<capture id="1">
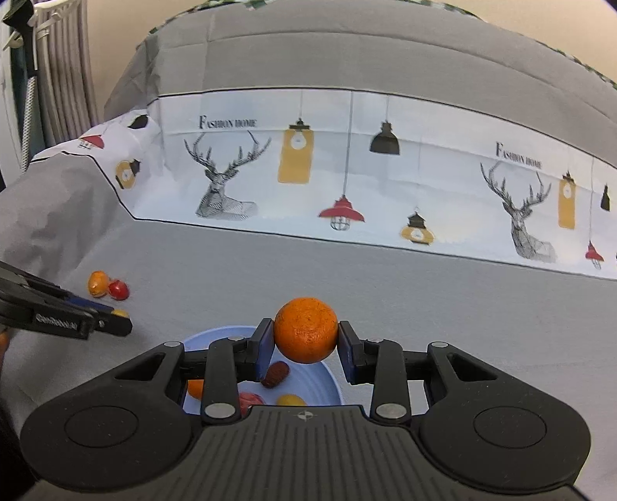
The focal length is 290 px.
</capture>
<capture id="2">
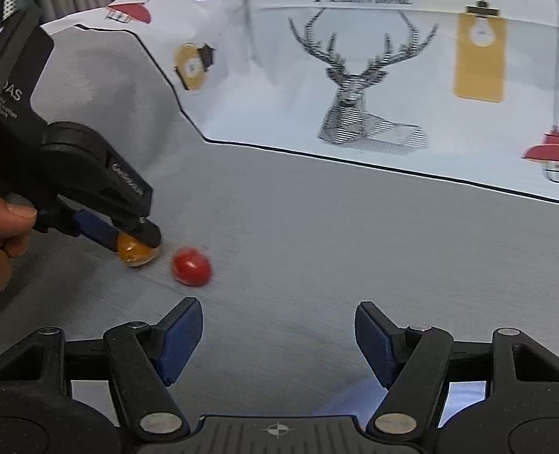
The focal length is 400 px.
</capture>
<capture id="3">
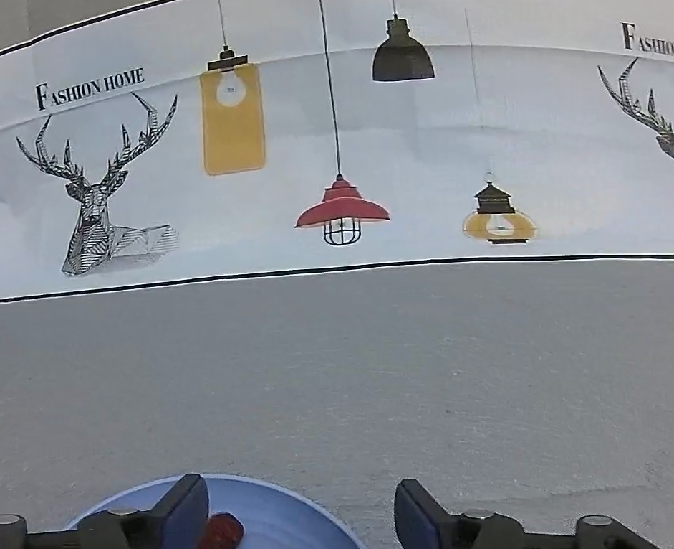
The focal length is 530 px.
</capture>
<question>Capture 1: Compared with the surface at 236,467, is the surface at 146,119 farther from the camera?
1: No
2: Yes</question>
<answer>2</answer>
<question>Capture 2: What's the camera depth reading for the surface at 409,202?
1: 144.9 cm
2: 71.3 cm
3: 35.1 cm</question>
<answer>3</answer>
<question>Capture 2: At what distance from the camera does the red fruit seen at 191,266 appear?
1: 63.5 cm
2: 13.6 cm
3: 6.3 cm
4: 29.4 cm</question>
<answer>4</answer>
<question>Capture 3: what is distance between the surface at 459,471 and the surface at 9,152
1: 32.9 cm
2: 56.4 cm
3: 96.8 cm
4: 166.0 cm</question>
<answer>2</answer>
